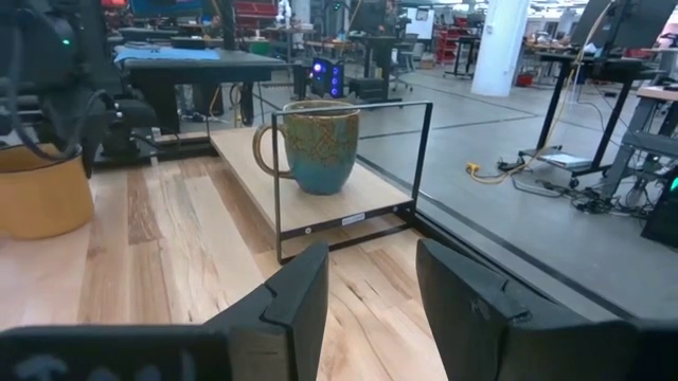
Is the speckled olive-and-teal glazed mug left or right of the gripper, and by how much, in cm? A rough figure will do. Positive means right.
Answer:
-4
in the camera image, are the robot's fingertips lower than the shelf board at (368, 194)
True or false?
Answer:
True.
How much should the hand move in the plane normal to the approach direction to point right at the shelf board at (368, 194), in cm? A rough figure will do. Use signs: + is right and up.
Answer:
3, -12
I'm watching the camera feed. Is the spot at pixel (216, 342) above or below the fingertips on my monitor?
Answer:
Below.
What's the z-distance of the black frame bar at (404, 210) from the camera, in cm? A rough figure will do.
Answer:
50
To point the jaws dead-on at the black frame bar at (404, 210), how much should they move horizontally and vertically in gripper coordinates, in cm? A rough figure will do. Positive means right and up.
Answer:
8, -14
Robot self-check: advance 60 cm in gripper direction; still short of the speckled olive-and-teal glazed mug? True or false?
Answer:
False.
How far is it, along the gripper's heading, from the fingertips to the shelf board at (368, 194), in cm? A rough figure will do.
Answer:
37
